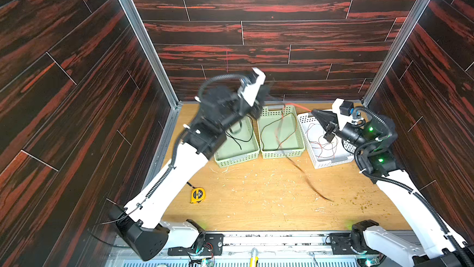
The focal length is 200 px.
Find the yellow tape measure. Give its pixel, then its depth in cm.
(197, 194), 85.9 cm
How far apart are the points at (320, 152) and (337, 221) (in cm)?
31.0
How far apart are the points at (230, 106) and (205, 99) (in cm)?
6.0
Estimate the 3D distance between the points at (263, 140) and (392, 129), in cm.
63.8
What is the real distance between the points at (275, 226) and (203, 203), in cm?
31.5
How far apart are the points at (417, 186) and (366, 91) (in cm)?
57.4
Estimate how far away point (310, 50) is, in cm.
97.0
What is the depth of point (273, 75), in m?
1.09
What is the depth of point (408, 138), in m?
0.90
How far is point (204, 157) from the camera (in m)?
0.47
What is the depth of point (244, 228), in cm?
79.3
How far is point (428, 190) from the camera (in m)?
0.80
